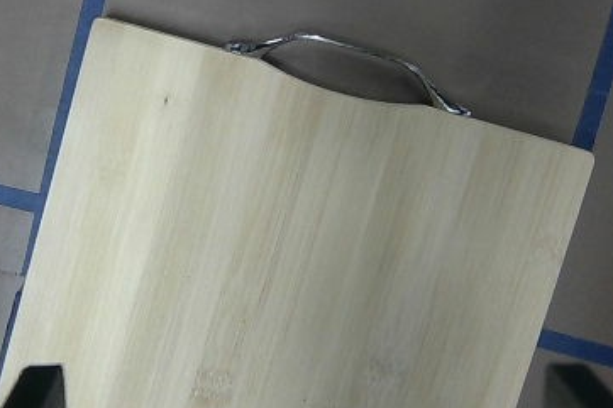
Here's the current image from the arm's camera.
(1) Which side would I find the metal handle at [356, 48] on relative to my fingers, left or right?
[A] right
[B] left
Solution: A
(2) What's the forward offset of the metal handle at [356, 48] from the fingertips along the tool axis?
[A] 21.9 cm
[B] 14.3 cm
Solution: A
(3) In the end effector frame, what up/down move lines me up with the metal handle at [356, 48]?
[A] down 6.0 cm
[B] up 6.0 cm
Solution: B
